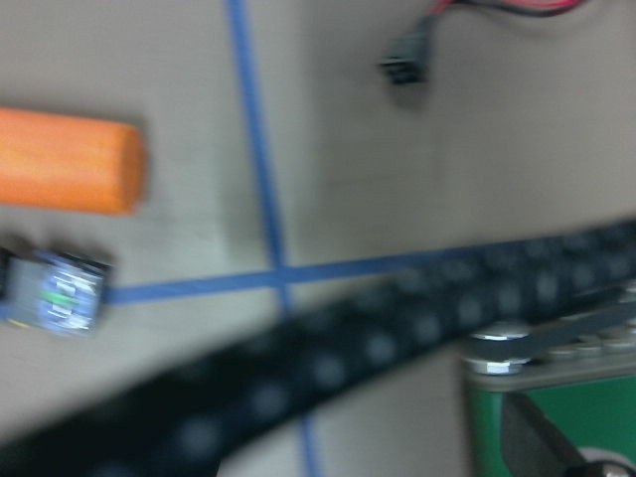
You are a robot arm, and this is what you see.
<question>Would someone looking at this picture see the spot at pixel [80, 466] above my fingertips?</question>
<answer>No.</answer>
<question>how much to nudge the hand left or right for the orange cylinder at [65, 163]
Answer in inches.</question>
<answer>From here, 5.0 inches left.</answer>
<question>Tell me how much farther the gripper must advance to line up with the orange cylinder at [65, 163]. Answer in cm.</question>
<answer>5.6 centimeters.</answer>
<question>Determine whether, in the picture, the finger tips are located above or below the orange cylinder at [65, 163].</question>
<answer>The finger tips appear below the orange cylinder at [65, 163] in the picture.</answer>
